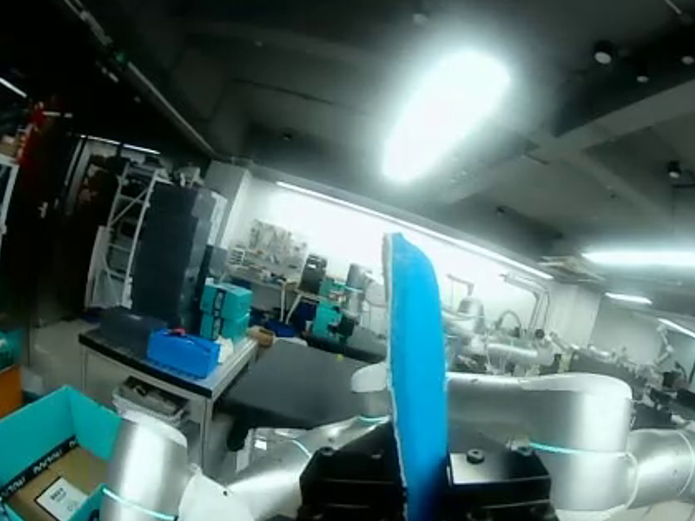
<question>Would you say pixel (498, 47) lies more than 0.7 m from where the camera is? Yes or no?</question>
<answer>yes</answer>
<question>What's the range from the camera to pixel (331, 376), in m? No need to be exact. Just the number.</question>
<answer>1.8</answer>
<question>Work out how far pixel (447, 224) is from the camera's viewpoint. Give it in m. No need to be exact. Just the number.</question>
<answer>3.9</answer>
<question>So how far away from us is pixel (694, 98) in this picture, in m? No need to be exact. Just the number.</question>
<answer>0.8</answer>
